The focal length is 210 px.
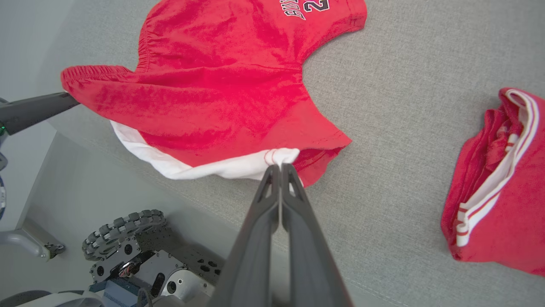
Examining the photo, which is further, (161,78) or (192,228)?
(192,228)

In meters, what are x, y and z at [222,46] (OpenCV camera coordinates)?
(-0.062, -0.134, 0.265)

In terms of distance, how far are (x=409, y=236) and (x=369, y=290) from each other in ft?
0.24

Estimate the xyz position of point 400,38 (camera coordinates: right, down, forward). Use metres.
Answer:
(0.149, -0.133, 0.240)

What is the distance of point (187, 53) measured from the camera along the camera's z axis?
0.876 ft

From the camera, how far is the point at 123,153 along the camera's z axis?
0.30 metres

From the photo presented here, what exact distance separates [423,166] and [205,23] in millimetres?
308

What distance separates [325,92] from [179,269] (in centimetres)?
36.5

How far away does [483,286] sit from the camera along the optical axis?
197 mm

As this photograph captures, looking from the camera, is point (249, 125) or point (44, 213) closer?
point (249, 125)

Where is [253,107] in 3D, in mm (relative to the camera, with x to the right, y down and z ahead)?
(-21, -53, 248)

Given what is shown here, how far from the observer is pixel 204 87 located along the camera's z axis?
258 mm

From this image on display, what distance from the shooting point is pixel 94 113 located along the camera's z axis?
0.31m

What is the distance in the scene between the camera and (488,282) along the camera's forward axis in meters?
0.20

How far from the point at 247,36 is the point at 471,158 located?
0.924 ft

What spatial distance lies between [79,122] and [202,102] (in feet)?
0.76

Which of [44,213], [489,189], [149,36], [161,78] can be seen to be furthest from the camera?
[44,213]

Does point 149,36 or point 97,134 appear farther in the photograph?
point 97,134

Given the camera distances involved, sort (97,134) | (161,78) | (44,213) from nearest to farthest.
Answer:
(161,78)
(97,134)
(44,213)

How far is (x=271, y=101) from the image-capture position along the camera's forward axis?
0.815 feet

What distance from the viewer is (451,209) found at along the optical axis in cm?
20.4

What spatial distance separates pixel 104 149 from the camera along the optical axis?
1.008 feet

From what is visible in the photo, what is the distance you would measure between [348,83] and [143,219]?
1.290ft
